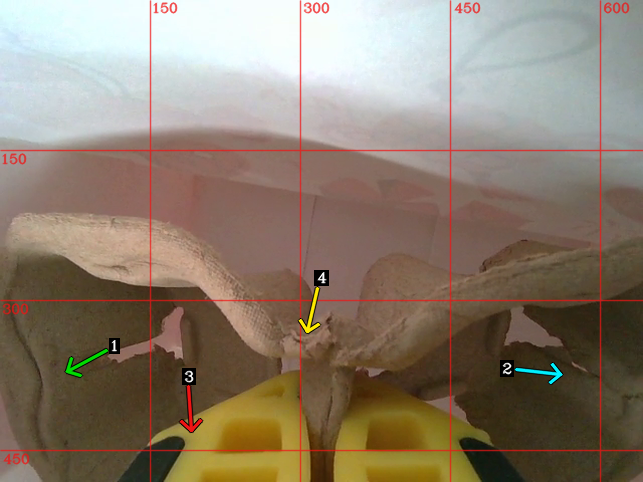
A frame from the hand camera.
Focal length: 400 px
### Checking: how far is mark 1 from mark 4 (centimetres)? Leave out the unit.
7.7

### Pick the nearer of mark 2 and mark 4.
mark 4

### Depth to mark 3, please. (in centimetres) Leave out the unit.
6.6

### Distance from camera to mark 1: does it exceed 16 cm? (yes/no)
no

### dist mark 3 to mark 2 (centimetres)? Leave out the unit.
9.9

